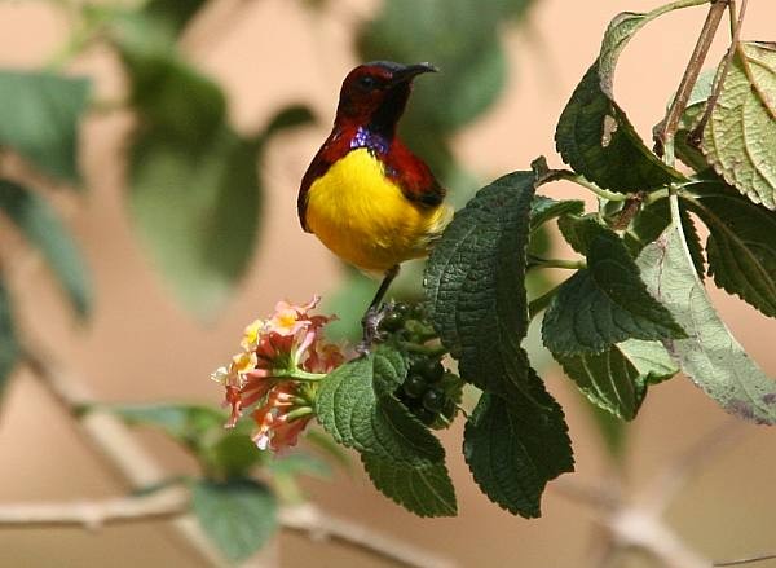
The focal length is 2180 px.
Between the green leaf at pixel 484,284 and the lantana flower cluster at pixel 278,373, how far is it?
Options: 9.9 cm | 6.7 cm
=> 6.7 cm
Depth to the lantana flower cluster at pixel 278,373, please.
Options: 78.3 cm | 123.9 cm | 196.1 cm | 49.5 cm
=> 49.5 cm
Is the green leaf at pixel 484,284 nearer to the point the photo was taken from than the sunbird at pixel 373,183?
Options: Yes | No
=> Yes
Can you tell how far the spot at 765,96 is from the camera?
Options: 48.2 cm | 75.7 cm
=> 48.2 cm
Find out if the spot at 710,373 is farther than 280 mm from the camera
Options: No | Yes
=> Yes
